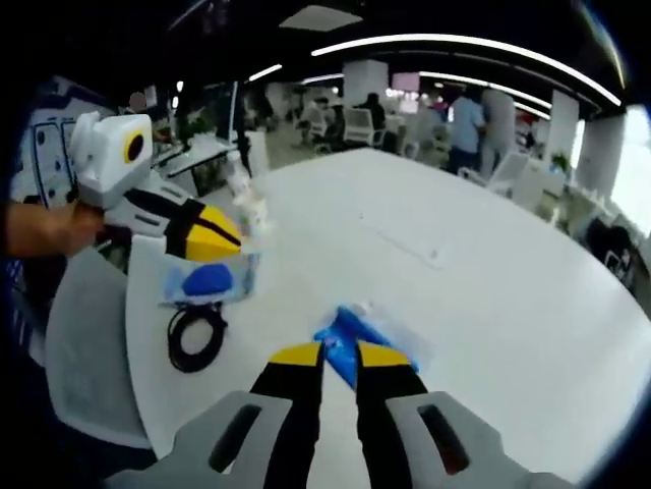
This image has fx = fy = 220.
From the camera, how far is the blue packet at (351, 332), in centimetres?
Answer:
Its depth is about 26.1 centimetres.
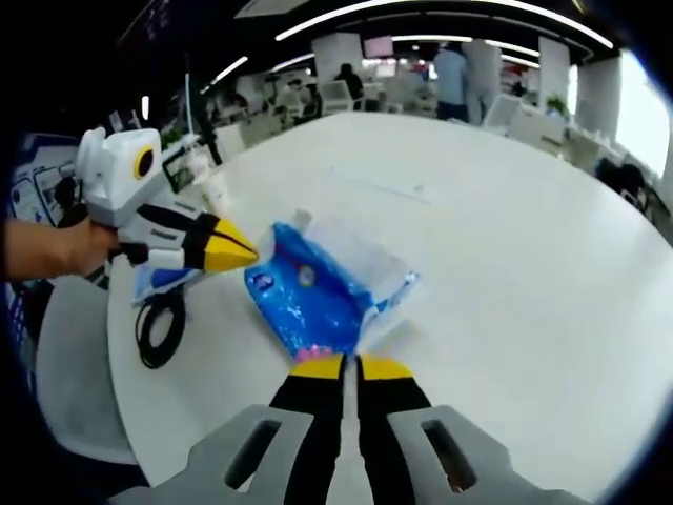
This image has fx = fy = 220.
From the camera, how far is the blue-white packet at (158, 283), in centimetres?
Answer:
Its depth is about 27.4 centimetres.
